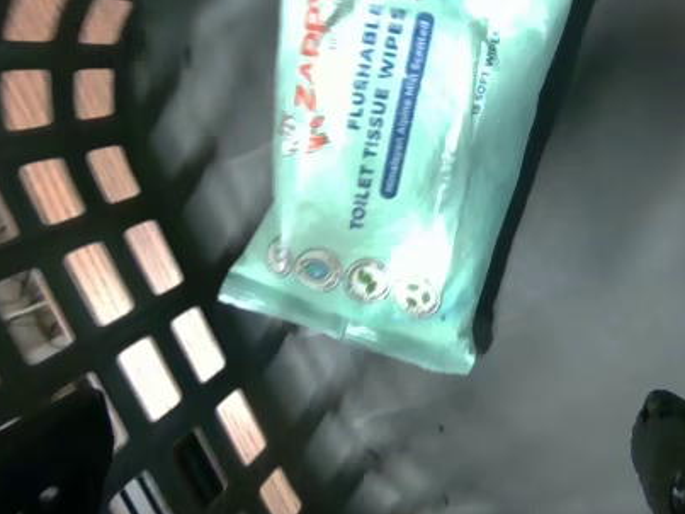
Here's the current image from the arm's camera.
Input: What distance lies between the teal packet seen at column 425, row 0 and the tips of the gripper? Tell me briefly.
Output: About 10.0 cm straight-line.
